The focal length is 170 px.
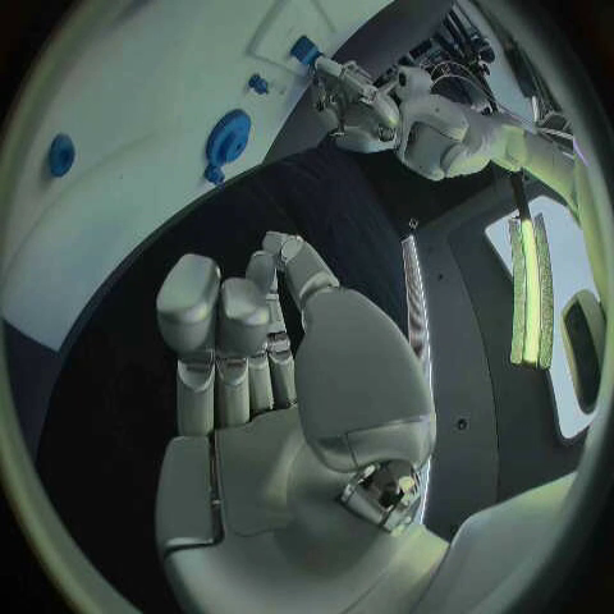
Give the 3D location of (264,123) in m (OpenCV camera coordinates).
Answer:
(-0.055, -0.211, 0.190)

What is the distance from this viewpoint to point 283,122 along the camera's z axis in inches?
9.03

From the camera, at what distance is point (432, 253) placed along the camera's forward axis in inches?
84.02

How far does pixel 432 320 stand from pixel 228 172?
232.2cm

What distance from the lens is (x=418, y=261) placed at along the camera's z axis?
2.311m

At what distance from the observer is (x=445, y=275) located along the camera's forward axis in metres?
1.821

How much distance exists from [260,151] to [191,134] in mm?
181

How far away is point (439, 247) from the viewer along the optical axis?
2.064m

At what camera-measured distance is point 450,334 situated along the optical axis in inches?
58.86

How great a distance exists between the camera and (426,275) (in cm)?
209.7

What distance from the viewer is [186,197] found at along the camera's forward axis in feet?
0.543

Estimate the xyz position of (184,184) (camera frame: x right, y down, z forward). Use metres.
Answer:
(-0.131, -0.109, 0.147)

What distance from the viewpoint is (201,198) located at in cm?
20.3

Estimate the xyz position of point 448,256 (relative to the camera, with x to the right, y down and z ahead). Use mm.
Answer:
(2055, -574, 1881)
